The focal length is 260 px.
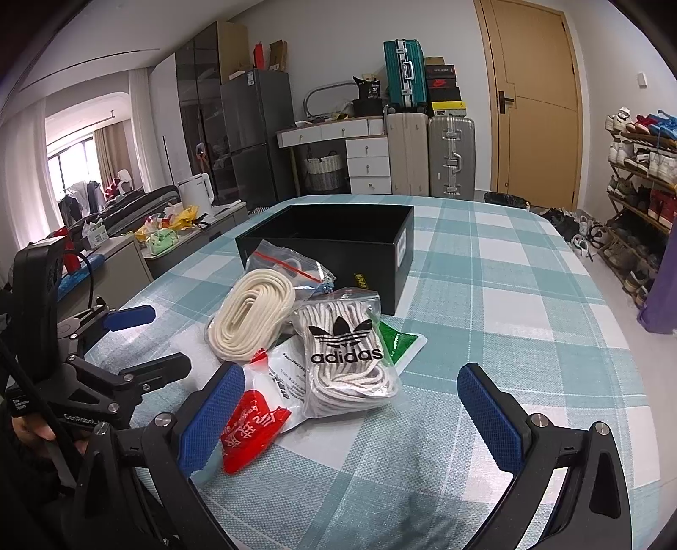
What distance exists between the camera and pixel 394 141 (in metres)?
1.662

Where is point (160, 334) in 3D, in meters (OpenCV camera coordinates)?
(-0.229, 0.050, 0.250)

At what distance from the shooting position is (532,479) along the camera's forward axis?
4.0 cm

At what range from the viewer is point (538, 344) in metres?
0.188

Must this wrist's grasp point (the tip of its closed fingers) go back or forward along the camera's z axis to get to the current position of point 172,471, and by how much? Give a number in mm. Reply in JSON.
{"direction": "back", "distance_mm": 87}

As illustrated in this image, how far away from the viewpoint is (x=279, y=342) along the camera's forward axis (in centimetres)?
22.5

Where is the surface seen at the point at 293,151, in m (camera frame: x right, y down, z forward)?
(-0.531, -1.300, 2.086)

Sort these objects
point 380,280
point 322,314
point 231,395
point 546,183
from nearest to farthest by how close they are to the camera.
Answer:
point 231,395 → point 322,314 → point 380,280 → point 546,183

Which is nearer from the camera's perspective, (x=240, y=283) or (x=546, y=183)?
(x=240, y=283)

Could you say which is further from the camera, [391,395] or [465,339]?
[465,339]

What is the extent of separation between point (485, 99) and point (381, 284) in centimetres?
233.6

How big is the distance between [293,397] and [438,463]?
0.107 meters

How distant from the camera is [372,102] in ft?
5.194

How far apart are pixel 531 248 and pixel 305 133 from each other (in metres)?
2.074

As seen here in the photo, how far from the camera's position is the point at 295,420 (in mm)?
153

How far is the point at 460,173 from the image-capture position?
1.605 m

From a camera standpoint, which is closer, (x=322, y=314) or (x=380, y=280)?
(x=322, y=314)

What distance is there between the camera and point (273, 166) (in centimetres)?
210.6

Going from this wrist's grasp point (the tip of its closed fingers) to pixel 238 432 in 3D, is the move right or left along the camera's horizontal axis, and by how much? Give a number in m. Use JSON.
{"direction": "left", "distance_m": 0.066}

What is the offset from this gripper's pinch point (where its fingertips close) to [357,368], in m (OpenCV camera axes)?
(0.003, 0.010, 0.028)

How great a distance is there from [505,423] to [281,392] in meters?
0.141

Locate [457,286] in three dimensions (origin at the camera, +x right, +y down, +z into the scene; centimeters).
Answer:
(12.0, -0.8, 27.6)

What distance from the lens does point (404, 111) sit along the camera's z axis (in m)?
1.538

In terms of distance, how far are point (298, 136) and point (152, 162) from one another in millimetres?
2389

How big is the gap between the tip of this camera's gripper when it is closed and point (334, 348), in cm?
4.2

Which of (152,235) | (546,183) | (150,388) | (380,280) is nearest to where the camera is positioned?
(150,388)

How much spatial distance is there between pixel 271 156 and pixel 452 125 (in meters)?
1.561
